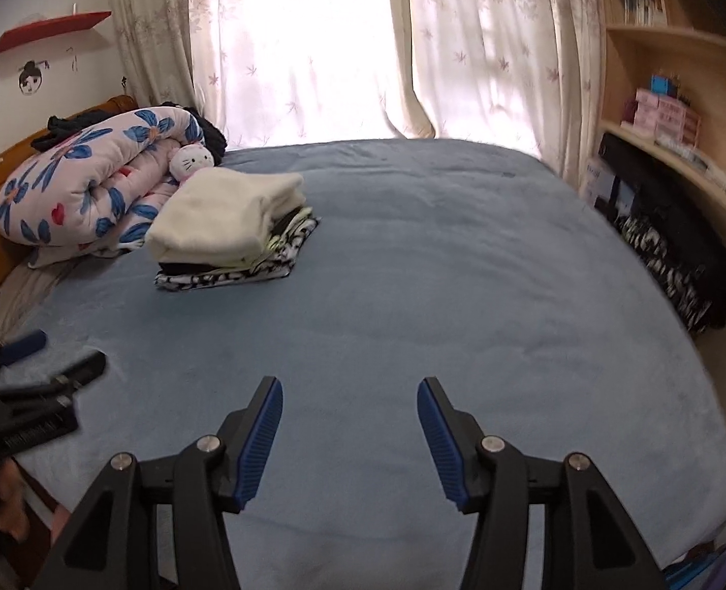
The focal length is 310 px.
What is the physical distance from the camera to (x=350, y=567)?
210 millimetres

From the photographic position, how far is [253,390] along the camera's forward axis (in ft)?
1.248

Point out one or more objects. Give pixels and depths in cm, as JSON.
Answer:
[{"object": "curtains", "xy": [349, 44], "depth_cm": 100.0}]

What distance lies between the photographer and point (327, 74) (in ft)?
3.612

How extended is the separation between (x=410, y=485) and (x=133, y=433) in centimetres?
36.7

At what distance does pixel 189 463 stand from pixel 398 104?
1412mm

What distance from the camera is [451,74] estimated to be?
1.050 meters

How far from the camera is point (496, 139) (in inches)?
48.73

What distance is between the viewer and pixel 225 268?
21.86 inches

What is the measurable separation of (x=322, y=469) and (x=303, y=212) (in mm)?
548

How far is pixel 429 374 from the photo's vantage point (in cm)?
38.6

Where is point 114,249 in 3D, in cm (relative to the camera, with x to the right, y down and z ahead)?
(-72.2, -13.9, 68.9)

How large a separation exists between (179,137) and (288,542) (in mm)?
1200

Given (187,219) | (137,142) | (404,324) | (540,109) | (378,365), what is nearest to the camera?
(378,365)

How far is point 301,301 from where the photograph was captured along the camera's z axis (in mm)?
512

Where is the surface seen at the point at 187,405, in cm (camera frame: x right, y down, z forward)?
(-23.8, 15.1, 35.7)

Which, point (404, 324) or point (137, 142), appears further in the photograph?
point (137, 142)
